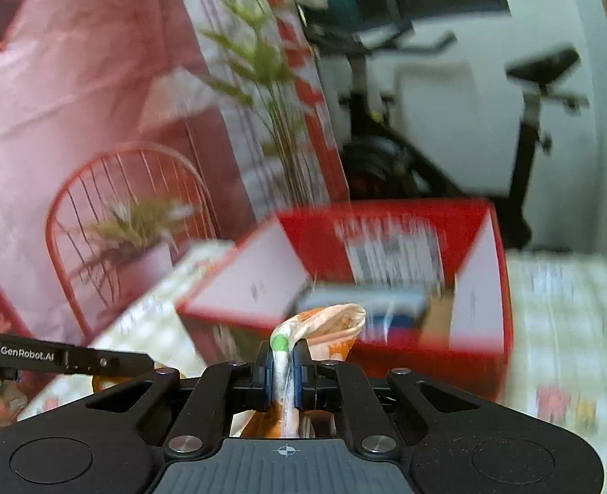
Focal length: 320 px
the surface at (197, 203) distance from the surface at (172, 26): 47 cm.
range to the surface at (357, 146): 115 cm.
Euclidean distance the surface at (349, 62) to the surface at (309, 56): 16 cm.
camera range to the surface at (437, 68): 106 cm.
